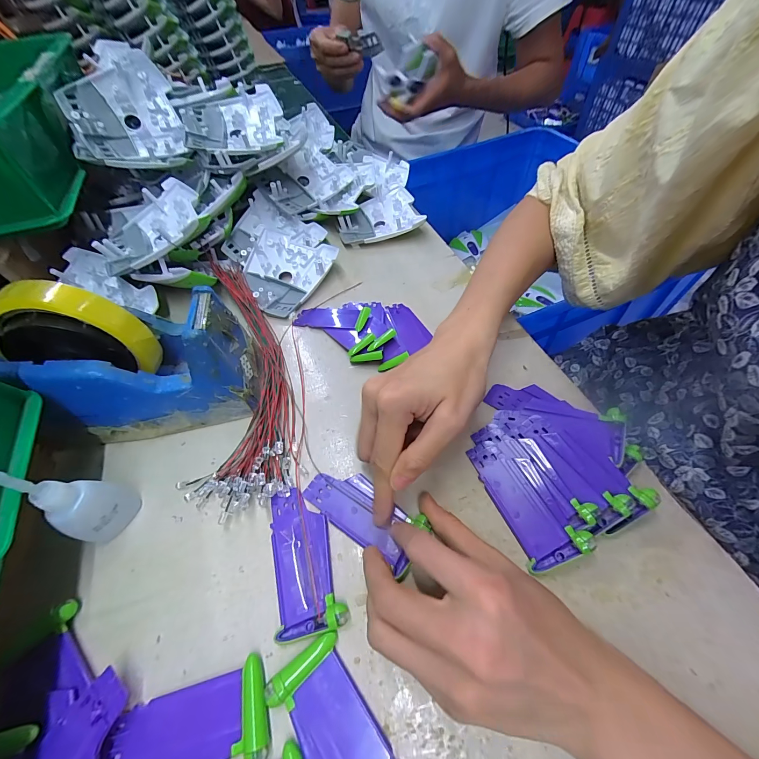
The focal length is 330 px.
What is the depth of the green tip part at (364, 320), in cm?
32.7
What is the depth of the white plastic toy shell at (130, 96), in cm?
35.7
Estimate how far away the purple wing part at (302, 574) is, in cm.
21.7
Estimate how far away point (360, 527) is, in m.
0.228
